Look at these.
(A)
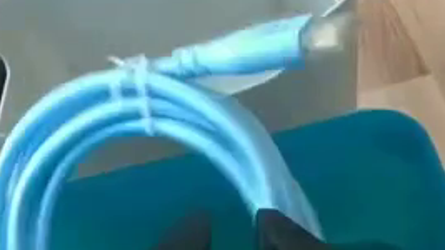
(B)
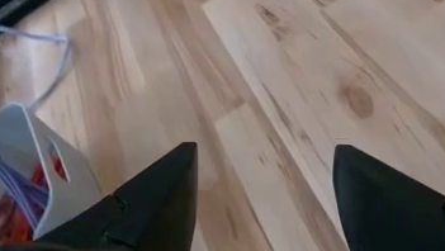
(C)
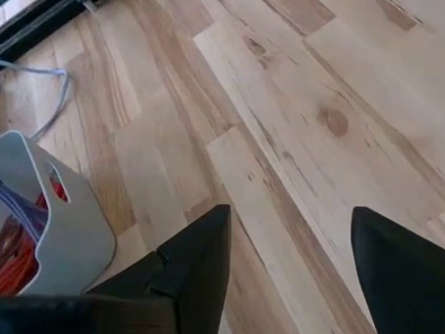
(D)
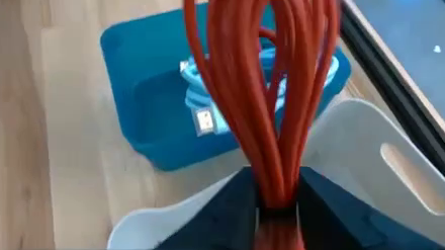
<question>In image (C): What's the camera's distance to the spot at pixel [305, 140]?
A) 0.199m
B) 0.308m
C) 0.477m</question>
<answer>B</answer>
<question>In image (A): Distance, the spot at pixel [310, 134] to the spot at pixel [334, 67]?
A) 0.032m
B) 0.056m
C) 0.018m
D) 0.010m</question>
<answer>B</answer>
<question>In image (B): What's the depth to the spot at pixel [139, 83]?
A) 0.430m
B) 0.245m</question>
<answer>A</answer>
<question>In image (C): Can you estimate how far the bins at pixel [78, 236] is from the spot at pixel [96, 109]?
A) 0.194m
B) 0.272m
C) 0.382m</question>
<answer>A</answer>
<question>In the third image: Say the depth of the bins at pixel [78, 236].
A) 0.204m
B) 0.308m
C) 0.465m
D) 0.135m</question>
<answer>B</answer>
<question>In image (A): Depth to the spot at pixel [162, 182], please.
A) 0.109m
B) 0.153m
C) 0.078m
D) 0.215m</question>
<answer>D</answer>
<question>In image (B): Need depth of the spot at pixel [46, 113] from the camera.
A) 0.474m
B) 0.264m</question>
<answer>A</answer>
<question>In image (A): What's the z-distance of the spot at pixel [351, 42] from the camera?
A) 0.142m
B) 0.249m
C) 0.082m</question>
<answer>B</answer>
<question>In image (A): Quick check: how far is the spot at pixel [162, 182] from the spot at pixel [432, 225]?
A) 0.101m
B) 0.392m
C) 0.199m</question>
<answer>A</answer>
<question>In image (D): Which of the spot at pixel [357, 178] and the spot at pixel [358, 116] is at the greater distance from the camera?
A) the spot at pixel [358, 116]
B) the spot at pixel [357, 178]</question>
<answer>B</answer>
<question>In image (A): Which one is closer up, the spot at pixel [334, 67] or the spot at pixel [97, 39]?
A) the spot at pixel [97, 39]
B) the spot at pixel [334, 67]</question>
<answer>B</answer>
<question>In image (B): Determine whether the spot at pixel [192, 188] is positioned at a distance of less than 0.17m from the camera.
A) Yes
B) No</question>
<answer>A</answer>
